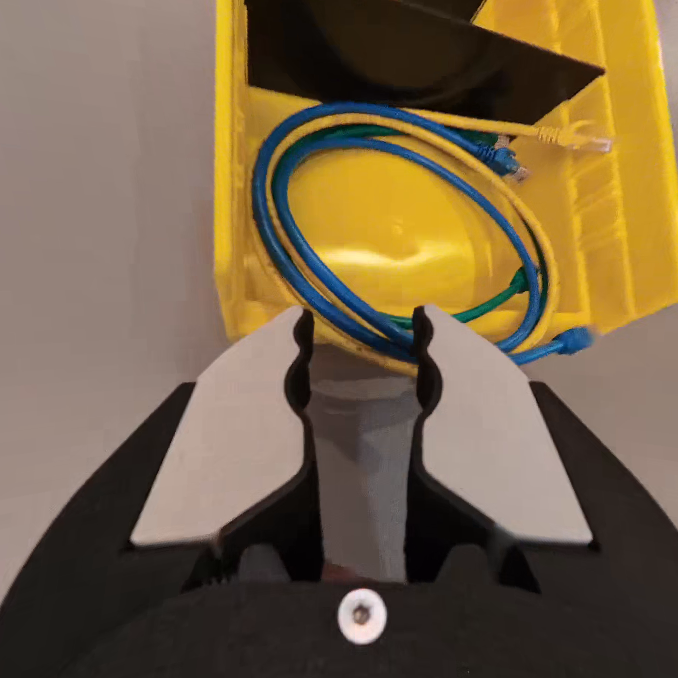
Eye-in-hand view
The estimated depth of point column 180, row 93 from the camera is 23.1cm.
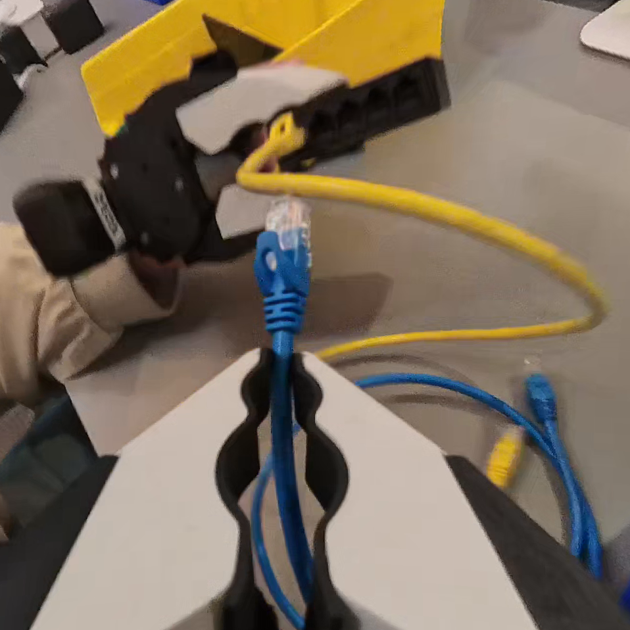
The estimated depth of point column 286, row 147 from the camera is 26.9cm.
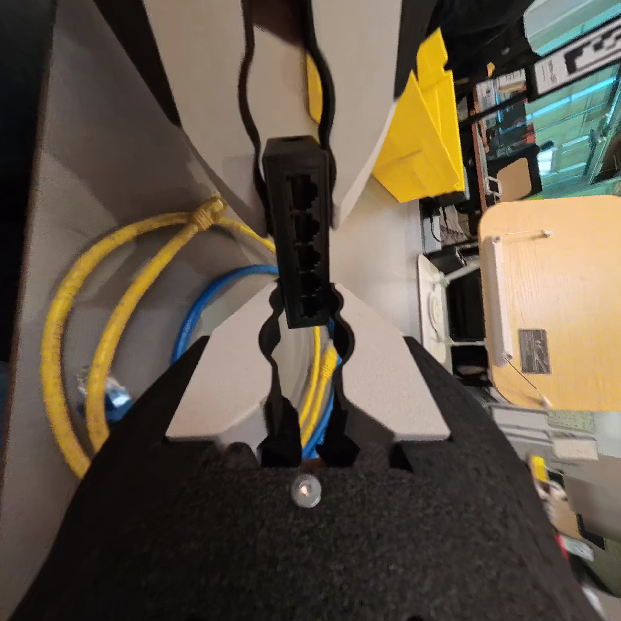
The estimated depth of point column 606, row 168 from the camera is 457.2cm.
